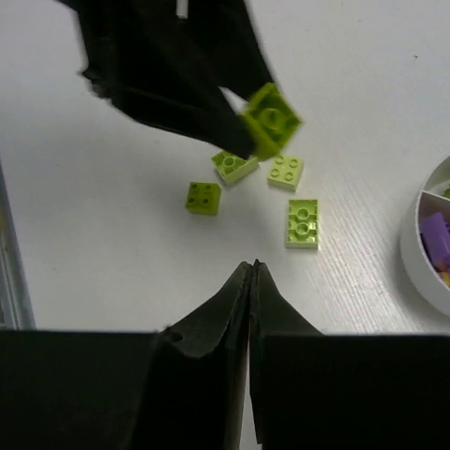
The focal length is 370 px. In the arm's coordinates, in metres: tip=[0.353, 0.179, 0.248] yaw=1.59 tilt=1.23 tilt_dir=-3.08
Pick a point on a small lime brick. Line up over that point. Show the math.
Small lime brick: at (204, 194)
Spot straight below the gripper: (290, 324)
Gap right in the image: about -0.090 m
Gap up in the image: about 0.137 m
Image right, in the arm's axes = (cos(yaw), sin(yaw)) = (cos(1.59), sin(1.59)) = (-0.019, 1.000)
Image up, in the arm's axes = (-sin(yaw), cos(yaw)) = (-1.000, -0.019)
Move = gap right * image right + gap up * image up = -0.090 * (-0.019, 1.000) + 0.137 * (-1.000, -0.019) = (-0.135, -0.093) m
New position = tip + move = (0.353, 0.179) + (-0.135, -0.093) = (0.218, 0.086) m
Distance to move = sqrt((-0.135)^2 + (-0.093)^2) = 0.164 m
Lined up before moving (within 0.02 m)? 0.164 >= 0.02, so no
